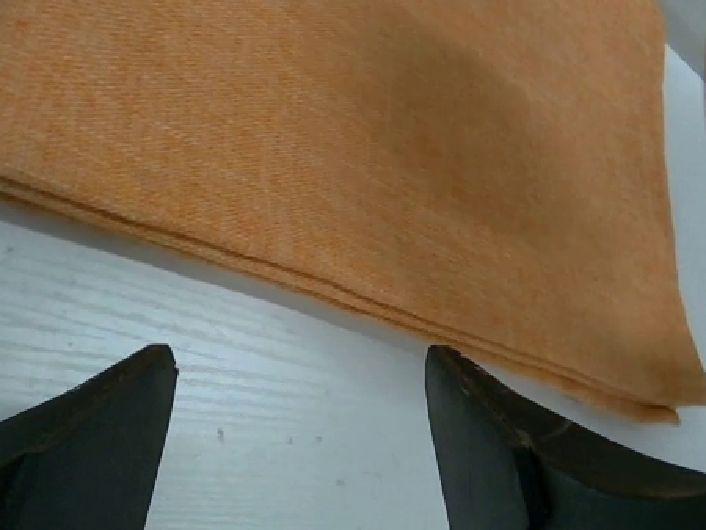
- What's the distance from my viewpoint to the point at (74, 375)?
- I'd estimate 0.188 m.
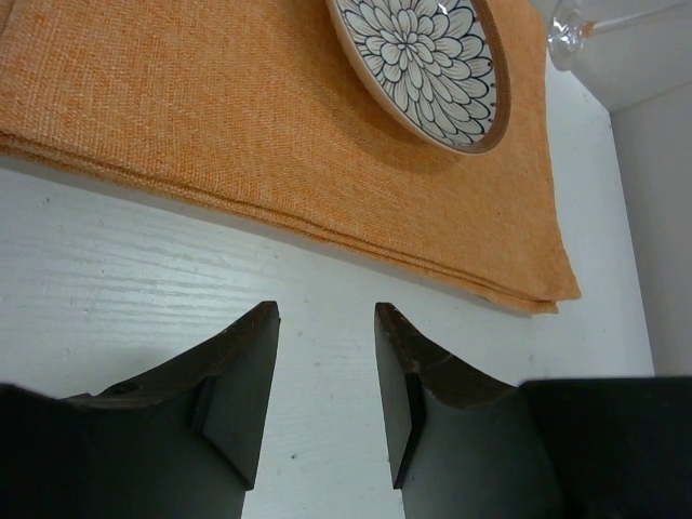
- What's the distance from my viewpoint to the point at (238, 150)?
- I'd estimate 0.210 m.
